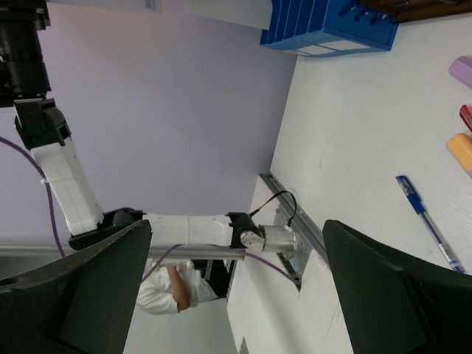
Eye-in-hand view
Operator: is the pink highlighter at pixel (459, 63) on the gripper's right side
Robot: Yes
Operator: From the fingertips, how far forward (along the gripper axis) is the pink highlighter at pixel (459, 63)?
Robot: About 24 cm
